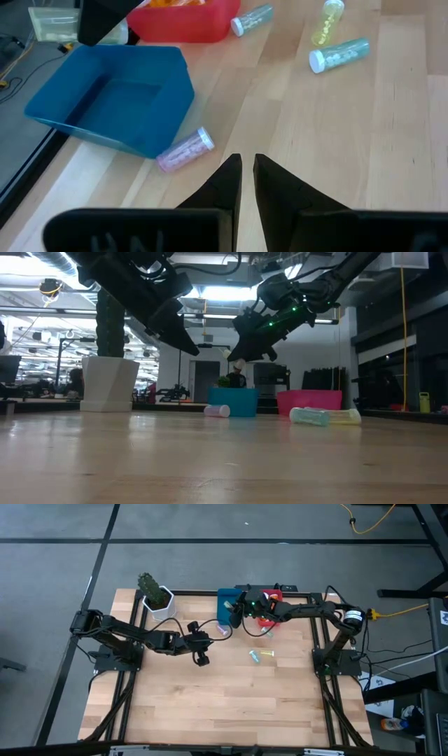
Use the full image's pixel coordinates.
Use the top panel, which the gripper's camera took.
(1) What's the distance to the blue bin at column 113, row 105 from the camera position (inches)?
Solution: approximately 13.3 in
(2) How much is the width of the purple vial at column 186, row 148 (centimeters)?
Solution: approximately 2.4 cm
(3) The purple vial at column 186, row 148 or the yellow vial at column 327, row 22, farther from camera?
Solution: the yellow vial
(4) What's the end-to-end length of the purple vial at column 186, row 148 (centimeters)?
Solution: approximately 6.4 cm
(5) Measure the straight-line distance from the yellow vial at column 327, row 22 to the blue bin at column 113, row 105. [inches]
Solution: approximately 13.2 in
